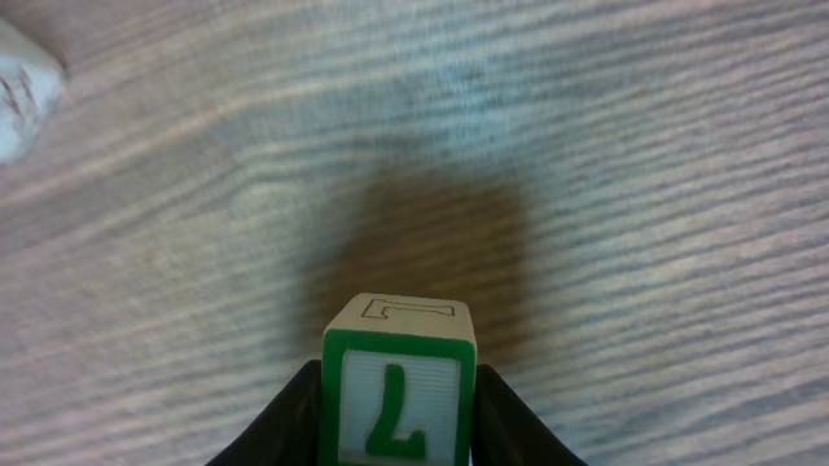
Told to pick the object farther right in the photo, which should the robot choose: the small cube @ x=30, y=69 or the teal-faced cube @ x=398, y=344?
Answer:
the teal-faced cube
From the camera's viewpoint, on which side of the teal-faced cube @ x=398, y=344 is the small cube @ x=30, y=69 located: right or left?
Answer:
left
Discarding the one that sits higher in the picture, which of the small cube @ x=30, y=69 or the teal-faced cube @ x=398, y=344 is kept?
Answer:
the teal-faced cube
